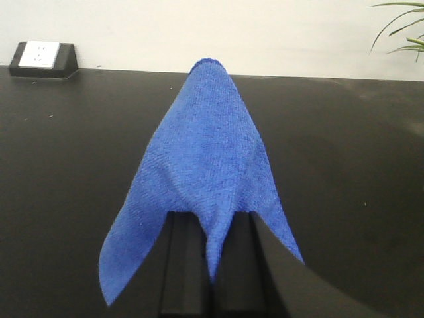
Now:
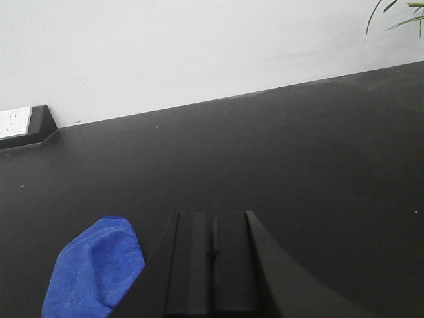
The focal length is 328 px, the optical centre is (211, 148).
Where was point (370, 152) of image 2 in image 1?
[346, 150]
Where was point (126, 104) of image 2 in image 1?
[145, 60]
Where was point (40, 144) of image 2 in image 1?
[62, 80]
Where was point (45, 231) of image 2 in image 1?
[75, 157]
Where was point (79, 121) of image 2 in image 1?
[99, 66]
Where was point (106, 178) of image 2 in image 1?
[125, 125]
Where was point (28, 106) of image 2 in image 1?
[56, 42]
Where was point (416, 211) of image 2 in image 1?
[365, 204]
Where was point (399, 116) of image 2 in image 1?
[378, 126]
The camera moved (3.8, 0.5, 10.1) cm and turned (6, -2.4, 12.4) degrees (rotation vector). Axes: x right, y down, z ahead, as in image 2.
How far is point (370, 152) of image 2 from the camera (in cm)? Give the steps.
Same point in image 1: (346, 150)
Lens distortion: small
Without the rotation = (346, 150) rotated by (-6, 2.4, -12.4) degrees = (363, 153)
Disparity in x = 363 - 370 = -7 px, too small to triangulate
Depth by eye ~ 49.1 cm
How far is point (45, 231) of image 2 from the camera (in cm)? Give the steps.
Same point in image 1: (75, 157)
Lens distortion: small
Without the rotation = (75, 157) rotated by (-6, 2.4, -12.4) degrees = (98, 218)
Disparity in x = 98 - 45 = 53 px
Pixels from centre = 98 - 211 = -113 px
Depth = (focal length * move right - pixels from centre * move ahead) / disparity = (328 * 3.8 - (-113) * 10.1) / 53 = (1246.4 - (-1141.3)) / 53 = 2387.7 / 53 = 45.1 cm
